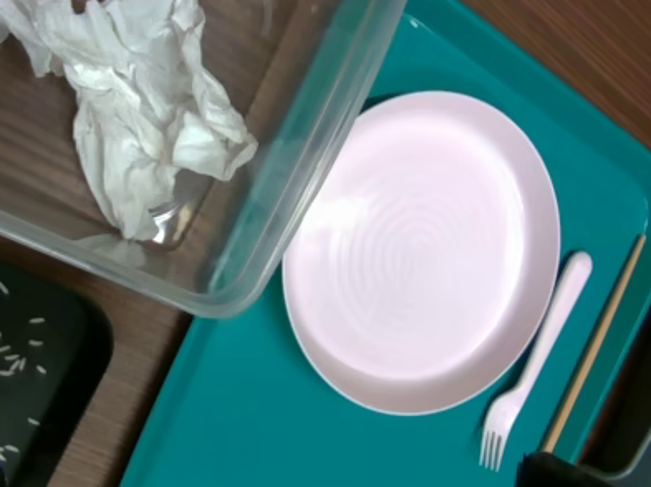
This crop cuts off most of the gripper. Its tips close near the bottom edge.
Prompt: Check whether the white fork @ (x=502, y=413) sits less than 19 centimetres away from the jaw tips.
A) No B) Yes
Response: A

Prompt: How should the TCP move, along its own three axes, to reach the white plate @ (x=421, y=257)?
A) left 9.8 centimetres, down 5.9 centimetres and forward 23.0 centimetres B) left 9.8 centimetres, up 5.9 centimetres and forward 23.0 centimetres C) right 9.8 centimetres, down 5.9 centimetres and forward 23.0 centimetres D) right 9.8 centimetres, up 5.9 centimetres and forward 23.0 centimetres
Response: C

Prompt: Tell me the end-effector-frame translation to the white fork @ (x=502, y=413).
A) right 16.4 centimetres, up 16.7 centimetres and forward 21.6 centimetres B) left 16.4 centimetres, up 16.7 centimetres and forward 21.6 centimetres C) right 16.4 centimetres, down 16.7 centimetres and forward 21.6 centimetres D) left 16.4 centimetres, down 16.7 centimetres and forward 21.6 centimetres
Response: C

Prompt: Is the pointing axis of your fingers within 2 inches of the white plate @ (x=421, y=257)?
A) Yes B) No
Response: B

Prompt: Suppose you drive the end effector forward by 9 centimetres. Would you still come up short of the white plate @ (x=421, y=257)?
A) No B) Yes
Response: B

